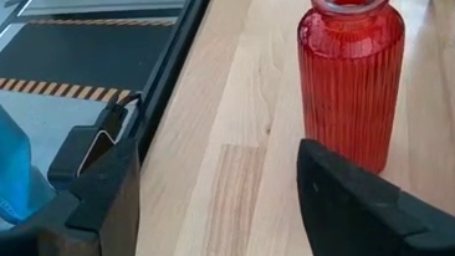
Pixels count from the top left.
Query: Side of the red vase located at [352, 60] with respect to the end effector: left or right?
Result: Right.
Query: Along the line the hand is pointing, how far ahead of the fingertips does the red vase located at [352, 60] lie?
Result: 3.6 in.
